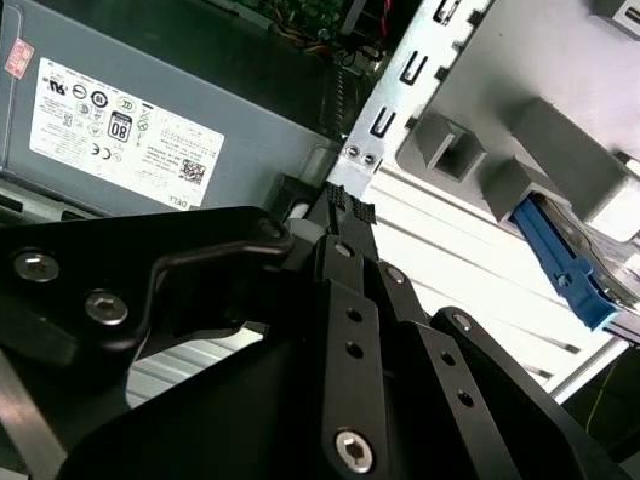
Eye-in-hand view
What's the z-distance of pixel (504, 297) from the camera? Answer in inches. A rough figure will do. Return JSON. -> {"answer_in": 17}
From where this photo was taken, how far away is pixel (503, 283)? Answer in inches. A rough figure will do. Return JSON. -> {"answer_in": 17}
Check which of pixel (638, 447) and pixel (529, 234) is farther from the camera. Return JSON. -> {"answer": "pixel (638, 447)"}
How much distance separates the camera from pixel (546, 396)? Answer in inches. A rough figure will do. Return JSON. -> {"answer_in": 4}
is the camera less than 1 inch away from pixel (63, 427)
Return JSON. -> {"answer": false}
